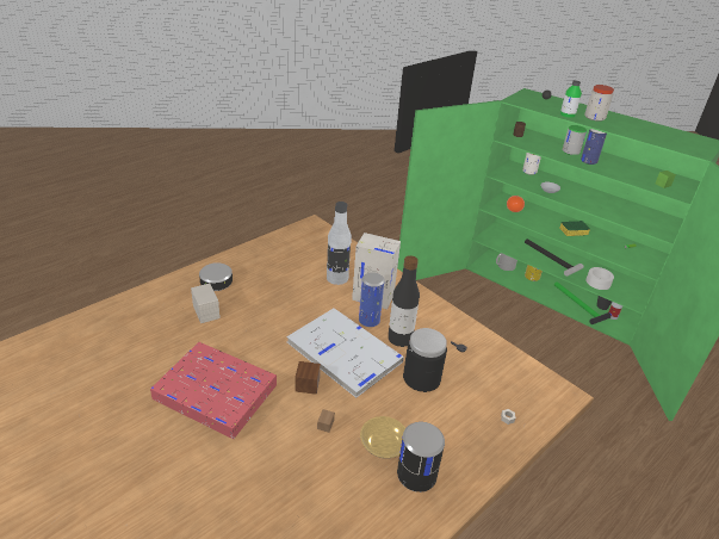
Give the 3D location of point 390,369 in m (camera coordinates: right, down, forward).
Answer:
(0.068, 0.222, 1.313)

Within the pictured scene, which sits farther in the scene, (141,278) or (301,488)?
(141,278)

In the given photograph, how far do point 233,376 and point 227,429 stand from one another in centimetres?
12.7

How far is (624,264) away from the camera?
8.175 ft

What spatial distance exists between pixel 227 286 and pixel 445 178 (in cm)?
138.9

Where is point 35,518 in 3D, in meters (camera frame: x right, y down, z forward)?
(-0.551, 0.422, 0.987)

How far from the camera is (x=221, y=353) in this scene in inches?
50.24

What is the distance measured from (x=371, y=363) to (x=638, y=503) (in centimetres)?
126.8

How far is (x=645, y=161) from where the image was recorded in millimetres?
2458

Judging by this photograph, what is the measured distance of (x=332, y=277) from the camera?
5.065ft

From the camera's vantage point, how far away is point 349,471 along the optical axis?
1106 millimetres

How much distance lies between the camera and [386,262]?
4.606ft

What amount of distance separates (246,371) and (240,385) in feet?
0.134

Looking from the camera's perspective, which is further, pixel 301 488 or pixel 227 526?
pixel 301 488

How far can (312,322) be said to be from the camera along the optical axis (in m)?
1.401

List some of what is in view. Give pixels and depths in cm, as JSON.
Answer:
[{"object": "cube", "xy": [307, 377], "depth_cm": 122.1}, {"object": "can", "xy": [216, 276], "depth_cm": 149.3}, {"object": "box", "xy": [376, 261], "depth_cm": 141.2}]

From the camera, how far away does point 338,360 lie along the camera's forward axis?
1306 mm

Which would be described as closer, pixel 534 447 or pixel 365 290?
pixel 534 447
